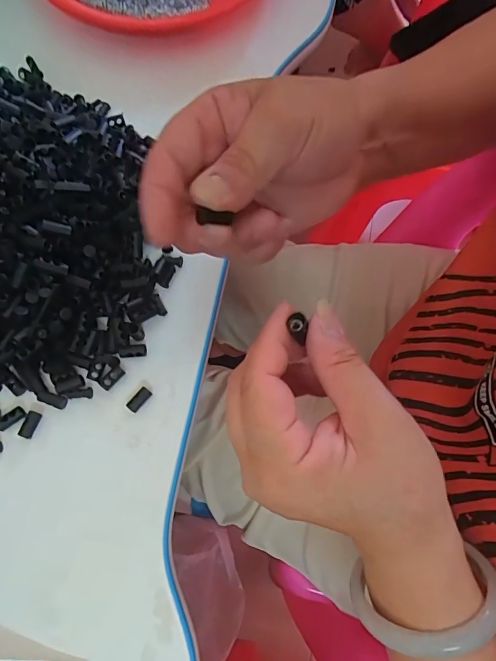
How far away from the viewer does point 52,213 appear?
29.1cm

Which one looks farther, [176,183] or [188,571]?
[188,571]

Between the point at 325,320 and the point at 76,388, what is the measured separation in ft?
0.626

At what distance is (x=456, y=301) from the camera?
0.276 metres

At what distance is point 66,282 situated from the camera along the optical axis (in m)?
0.284

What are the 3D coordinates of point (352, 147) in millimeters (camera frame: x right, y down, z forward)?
(53, -89, 213)

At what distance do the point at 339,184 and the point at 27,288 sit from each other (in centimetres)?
20.5

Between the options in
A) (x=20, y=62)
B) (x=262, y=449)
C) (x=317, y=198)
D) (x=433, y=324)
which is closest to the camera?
(x=262, y=449)

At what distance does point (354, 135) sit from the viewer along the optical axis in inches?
8.35

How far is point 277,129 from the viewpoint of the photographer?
0.616 ft

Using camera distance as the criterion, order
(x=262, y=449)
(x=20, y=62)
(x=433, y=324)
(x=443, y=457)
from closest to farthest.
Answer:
1. (x=262, y=449)
2. (x=443, y=457)
3. (x=433, y=324)
4. (x=20, y=62)

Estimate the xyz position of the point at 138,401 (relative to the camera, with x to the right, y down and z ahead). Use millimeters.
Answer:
(-74, 51, 280)

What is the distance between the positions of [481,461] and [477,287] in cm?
11.2

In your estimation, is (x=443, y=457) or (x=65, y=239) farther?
(x=65, y=239)

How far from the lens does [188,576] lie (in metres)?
0.657

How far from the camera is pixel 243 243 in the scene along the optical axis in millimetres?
210

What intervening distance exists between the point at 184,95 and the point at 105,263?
0.738 ft

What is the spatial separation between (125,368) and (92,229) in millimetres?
99

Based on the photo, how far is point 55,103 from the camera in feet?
1.165

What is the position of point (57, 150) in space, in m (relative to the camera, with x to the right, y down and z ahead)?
(-0.137, -0.128, 0.315)

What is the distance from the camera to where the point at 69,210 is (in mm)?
298

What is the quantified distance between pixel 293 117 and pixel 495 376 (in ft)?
0.569

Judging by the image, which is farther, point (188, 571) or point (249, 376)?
point (188, 571)
